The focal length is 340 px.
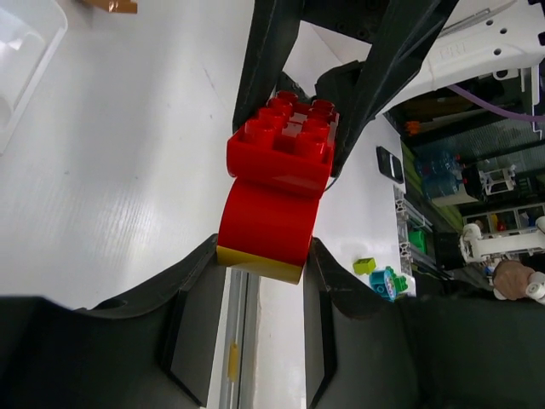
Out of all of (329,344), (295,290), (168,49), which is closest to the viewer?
(329,344)

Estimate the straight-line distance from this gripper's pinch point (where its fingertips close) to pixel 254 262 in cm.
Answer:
3.2

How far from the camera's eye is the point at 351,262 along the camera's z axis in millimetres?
633

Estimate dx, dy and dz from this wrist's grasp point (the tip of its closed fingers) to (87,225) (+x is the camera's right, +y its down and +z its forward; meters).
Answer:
(-0.151, -0.002, 0.132)

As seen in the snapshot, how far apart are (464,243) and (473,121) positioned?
3800mm

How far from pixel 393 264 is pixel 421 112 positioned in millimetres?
4156

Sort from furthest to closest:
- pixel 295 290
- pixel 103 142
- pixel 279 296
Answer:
1. pixel 295 290
2. pixel 279 296
3. pixel 103 142

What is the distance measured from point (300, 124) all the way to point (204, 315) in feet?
0.246

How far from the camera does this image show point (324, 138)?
108 mm

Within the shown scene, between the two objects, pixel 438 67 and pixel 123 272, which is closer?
pixel 123 272

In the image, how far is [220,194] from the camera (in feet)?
1.345

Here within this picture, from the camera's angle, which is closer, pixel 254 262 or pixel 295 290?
pixel 254 262

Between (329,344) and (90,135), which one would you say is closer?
(329,344)

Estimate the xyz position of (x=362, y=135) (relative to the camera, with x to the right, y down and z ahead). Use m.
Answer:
(0.219, -0.175, 0.815)

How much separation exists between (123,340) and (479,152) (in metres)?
5.152

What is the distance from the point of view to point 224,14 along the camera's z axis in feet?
1.628

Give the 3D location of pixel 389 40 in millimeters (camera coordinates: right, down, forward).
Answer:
(38, -54, 107)

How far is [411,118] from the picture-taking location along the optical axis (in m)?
4.427

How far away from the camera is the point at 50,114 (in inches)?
10.92

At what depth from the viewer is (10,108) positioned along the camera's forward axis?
0.783ft

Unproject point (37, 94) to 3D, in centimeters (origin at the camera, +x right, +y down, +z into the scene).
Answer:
(-19.4, -9.4, 27.3)

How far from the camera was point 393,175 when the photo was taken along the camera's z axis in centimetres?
90.8

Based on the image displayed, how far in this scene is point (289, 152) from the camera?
11.0 centimetres

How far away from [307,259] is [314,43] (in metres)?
0.690

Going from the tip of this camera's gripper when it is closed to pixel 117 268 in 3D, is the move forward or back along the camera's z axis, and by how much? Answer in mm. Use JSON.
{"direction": "forward", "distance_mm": 144}

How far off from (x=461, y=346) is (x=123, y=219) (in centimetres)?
31.8

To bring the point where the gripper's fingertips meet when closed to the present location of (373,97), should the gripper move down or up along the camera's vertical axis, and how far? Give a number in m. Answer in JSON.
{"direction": "up", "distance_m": 0.054}
